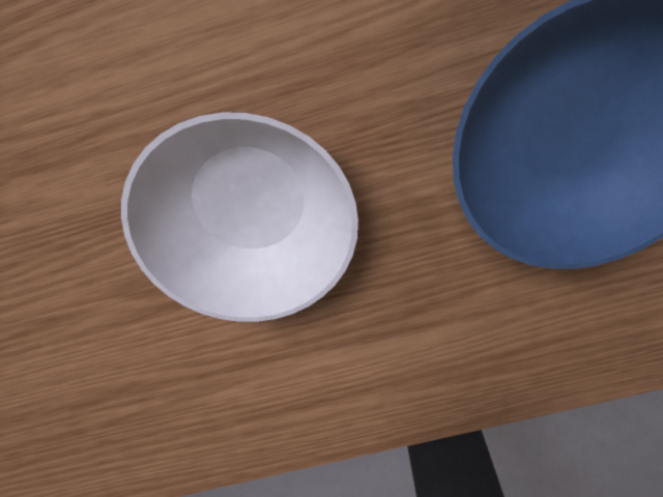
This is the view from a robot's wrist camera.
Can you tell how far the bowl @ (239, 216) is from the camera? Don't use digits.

Twelve inches.

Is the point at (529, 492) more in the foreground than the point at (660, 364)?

Nope.

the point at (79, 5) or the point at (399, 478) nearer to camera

The point at (79, 5).

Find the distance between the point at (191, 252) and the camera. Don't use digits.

Twelve inches.

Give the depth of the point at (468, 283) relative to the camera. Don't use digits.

Thirteen inches.

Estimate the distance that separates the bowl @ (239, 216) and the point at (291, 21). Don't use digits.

Four inches.

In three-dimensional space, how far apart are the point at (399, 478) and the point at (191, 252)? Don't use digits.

Fifty-three inches.

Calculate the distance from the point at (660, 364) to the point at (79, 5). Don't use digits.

Sixteen inches.

